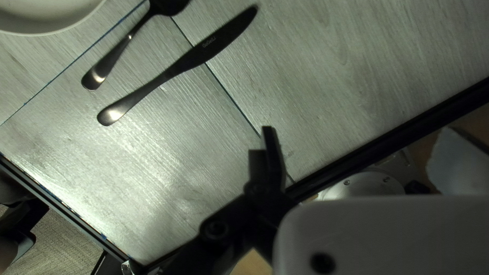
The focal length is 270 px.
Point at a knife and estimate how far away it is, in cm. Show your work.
Location: (219, 39)
Edges: (100, 123), (255, 15)
Size in pixels = √((255 - 100)² + (123 - 15)²) = 189 px
Real size ≈ 24.0 cm
Distance = focal length · real size / size in pixels = 270 · 24.0 / 189 = 34.3 cm
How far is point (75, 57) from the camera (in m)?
0.324
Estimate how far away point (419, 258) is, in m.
0.066
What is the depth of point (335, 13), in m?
0.307
